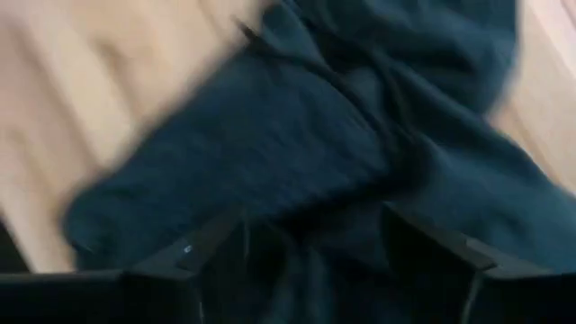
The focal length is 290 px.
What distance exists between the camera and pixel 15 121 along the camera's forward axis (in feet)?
0.757

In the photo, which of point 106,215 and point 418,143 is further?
point 106,215

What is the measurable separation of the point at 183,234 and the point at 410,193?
16.1 cm

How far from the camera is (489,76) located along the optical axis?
0.607 feet

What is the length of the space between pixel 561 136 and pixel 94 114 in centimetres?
32.6

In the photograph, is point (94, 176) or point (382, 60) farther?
point (94, 176)

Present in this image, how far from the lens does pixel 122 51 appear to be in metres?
0.220

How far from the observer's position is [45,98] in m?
0.228

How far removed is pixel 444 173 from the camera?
0.595ft

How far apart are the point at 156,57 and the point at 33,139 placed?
120 mm

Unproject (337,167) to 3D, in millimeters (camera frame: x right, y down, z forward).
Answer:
(30, 3, 197)

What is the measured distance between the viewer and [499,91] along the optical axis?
0.187 m

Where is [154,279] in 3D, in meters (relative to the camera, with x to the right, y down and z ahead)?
(-0.020, 0.017, 0.043)

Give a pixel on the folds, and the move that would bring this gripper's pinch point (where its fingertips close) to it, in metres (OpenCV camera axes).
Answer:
(297, 207), offset (-0.007, 0.012, 0.094)

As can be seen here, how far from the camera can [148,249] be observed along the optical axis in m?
0.214

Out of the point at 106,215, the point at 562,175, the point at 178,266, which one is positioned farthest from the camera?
the point at 106,215

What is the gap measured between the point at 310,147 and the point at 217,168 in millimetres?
68

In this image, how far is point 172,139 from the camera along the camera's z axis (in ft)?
0.705
